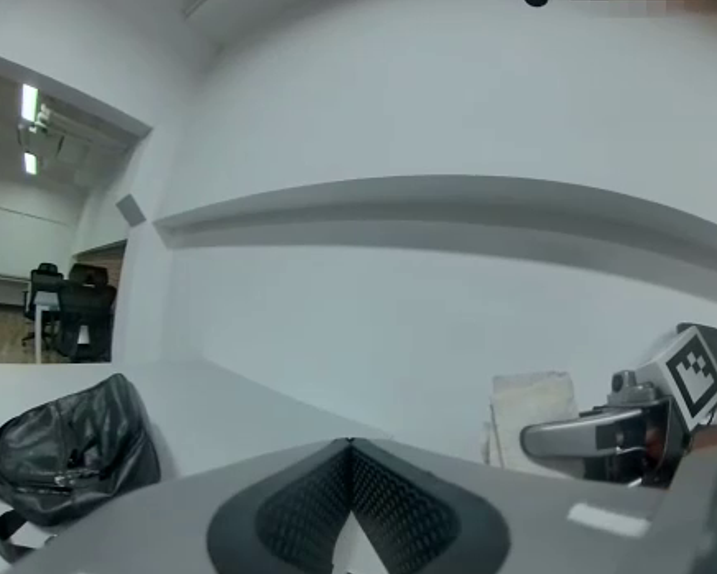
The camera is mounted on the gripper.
- Estimate depth: the spot at pixel x=546, y=318.
[A] 16.6cm
[B] 39.4cm
[C] 25.6cm
[D] 60.6cm
- [D]
- Please report the distance between the lens and the spot at pixel x=405, y=189.
[A] 74.1cm
[B] 307.3cm
[C] 150.9cm
- [A]
- i need the depth for the spot at pixel x=303, y=97
[A] 171.9cm
[B] 320.9cm
[C] 92.1cm
- [C]
- Tell which is farther away: the spot at pixel x=426, y=435 or the spot at pixel x=318, y=384.
[A] the spot at pixel x=318, y=384
[B] the spot at pixel x=426, y=435
- [A]
- Report the point-to-point distance between the spot at pixel x=426, y=435 and the spot at pixel x=546, y=318.
[A] 49.0cm
[B] 81.0cm
- [A]
